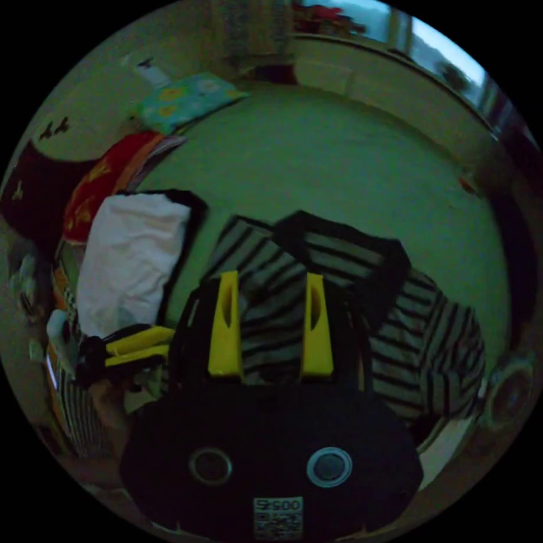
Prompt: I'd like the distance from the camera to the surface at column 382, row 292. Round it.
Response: About 13 centimetres.

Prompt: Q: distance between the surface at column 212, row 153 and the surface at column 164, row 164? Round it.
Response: About 13 centimetres.

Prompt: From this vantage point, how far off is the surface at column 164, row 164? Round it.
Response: About 27 centimetres.

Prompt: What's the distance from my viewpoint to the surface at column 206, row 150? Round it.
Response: About 26 centimetres.

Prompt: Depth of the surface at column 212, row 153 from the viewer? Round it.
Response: About 25 centimetres.

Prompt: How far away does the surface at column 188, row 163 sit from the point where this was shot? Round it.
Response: About 25 centimetres.

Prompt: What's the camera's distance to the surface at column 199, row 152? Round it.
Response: About 26 centimetres.

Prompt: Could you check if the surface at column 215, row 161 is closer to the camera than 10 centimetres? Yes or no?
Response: No.

